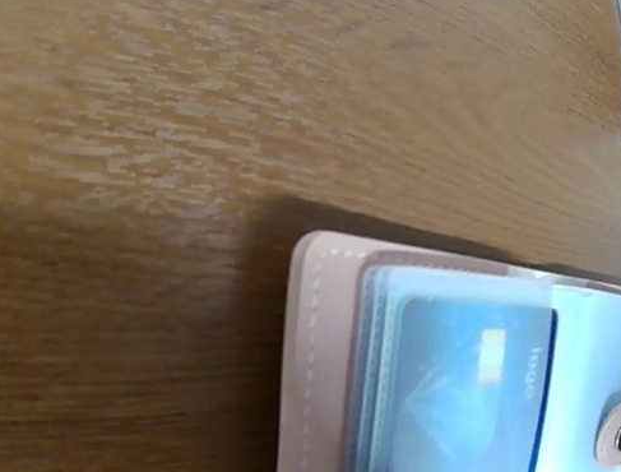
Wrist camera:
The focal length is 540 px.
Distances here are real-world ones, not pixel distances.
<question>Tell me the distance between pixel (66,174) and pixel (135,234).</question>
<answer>0.014 meters</answer>
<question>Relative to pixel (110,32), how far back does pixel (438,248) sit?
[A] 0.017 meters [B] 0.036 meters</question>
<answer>[B] 0.036 meters</answer>
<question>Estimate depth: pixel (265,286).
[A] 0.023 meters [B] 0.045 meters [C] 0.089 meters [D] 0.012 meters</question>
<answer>[C] 0.089 meters</answer>
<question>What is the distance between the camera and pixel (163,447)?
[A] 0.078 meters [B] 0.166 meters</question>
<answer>[A] 0.078 meters</answer>
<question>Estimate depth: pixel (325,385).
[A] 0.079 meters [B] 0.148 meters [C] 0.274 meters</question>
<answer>[A] 0.079 meters</answer>
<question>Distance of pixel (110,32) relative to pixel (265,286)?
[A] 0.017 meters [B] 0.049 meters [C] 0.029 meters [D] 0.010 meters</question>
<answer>[B] 0.049 meters</answer>
